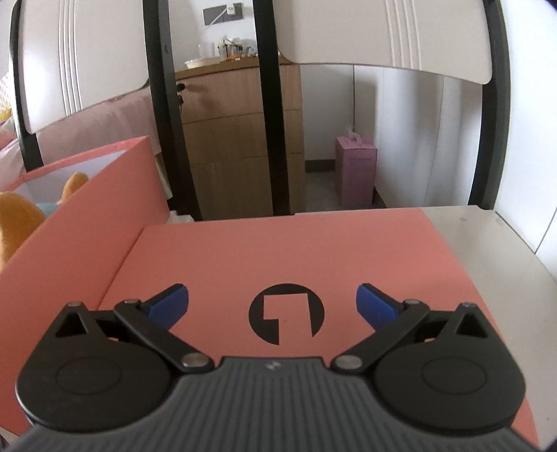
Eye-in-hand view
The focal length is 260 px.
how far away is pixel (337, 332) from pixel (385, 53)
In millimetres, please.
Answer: 287 mm
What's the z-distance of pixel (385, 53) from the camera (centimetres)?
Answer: 22.5 cm
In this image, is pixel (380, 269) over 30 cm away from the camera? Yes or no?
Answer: no
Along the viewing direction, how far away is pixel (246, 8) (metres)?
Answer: 0.830 m
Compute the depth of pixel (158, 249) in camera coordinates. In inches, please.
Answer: 9.1 in
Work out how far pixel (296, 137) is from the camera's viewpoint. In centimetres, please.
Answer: 78.2 cm
